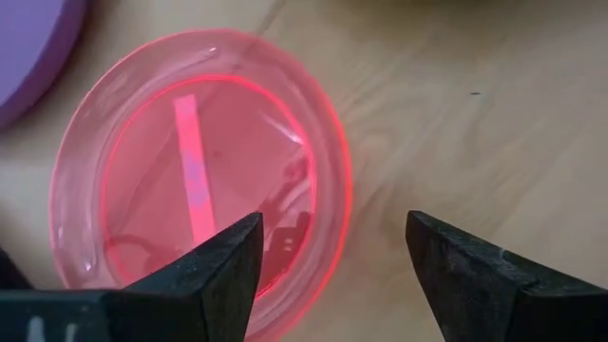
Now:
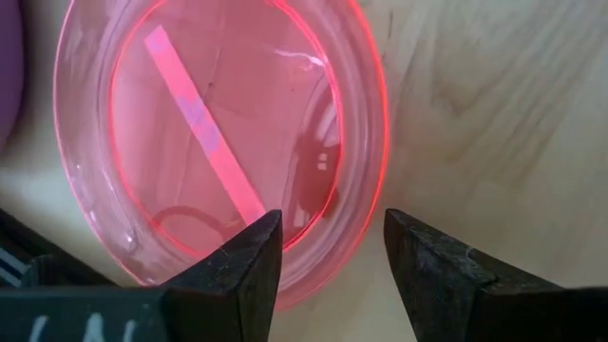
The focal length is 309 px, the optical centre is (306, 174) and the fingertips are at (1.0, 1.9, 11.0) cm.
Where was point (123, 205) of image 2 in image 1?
[94, 232]
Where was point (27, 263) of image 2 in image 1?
out of view
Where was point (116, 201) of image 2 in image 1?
[89, 229]
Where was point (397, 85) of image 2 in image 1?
[358, 208]
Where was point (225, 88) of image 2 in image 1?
[227, 162]
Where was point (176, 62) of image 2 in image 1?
[194, 125]
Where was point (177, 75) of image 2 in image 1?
[190, 136]
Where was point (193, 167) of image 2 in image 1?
[172, 212]
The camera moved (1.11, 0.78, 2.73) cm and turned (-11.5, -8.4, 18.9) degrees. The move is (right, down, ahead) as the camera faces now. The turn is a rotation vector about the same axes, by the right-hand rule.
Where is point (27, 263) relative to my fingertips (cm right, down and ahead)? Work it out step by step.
In image 1: out of view, so can't triangulate
Depth by eye ≈ 17.1 cm
Right of the camera ≈ -15.7 cm
Down from the camera ≈ 5.0 cm
From the fingertips = (right, down, depth) - fingertips = (-15.7, 5.0, 17.1) - (1.0, 1.9, 11.0) = (-16.7, 3.1, 6.1) cm
Between the fingers? no
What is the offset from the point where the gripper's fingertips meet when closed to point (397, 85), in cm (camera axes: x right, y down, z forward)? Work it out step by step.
In image 1: (358, 208)
Lens distortion: small
With the camera's turn undone = (358, 208) rotated by (11.5, 8.4, -18.9) degrees = (404, 120)
Disparity in y = 120 - 85 = 35 px
Pixels from centre = 120 - 174 = -54 px
Depth = (focal length · move down - pixels from centre · move ahead) / disparity = (309 · 0.78 - (-54) · 2.73) / 35 = (241.02 - (-147.42)) / 35 = 388.44 / 35 = 11.1 cm
Right of the camera = (x - centre x) · depth / focal length = (397 - 306) · 11.1 / 309 = 3.3 cm
Down from the camera = (y - centre y) · depth / focal length = (85 - 174) · 11.1 / 309 = -3.2 cm
From the fingertips = (right, down, depth) - fingertips = (3.3, -3.2, 11.1) - (1.0, 1.9, 11.0) = (2.3, -5.1, 0.1) cm
Between the fingers? no
